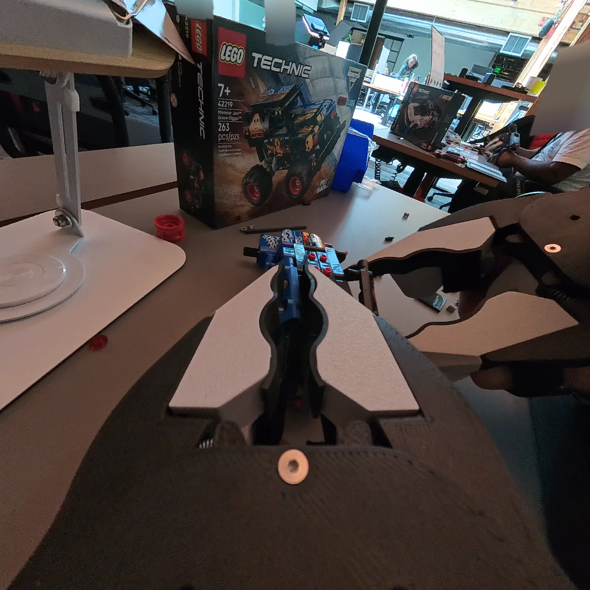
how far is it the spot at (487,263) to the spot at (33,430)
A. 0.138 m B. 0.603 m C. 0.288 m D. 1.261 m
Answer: C
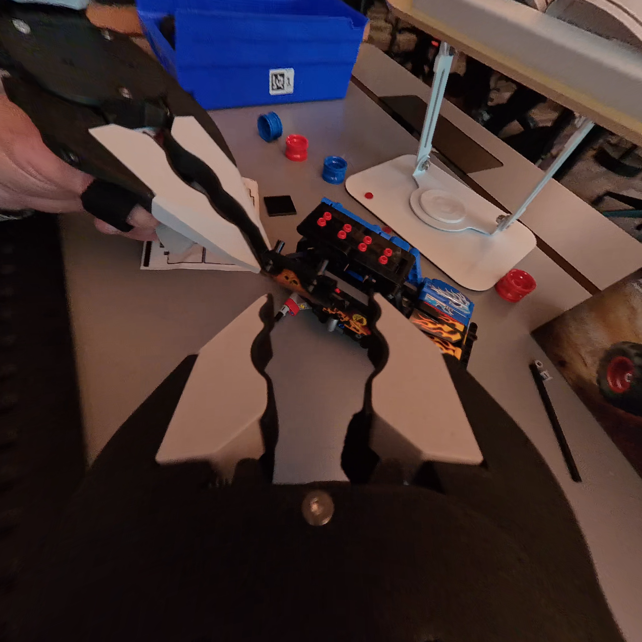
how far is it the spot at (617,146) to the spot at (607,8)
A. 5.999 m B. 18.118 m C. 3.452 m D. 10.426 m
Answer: C
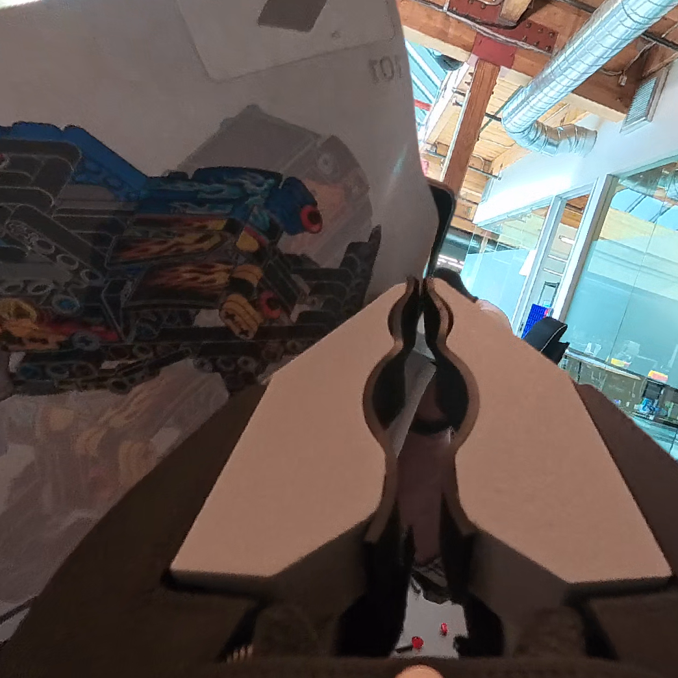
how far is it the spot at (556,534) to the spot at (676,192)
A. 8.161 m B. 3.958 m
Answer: B
